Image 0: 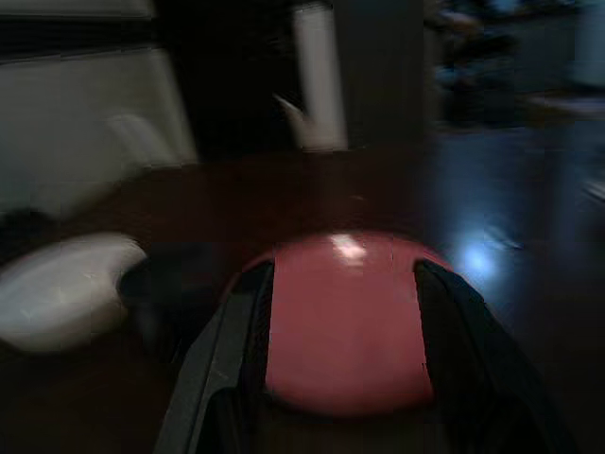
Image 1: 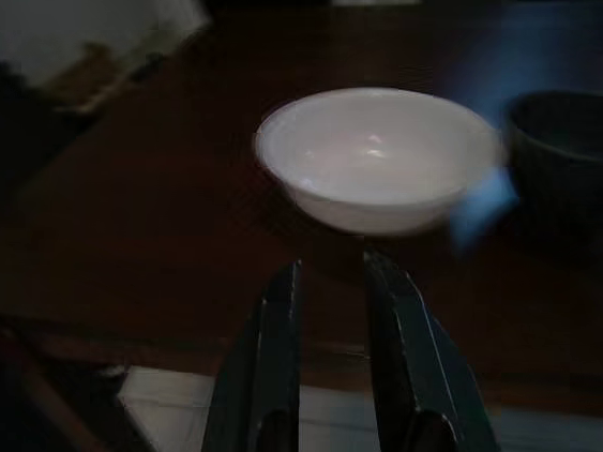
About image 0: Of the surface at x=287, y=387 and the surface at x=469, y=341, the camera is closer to the surface at x=469, y=341.
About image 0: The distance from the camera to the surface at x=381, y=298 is thirty centimetres.
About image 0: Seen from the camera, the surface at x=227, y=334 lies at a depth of seven centimetres.
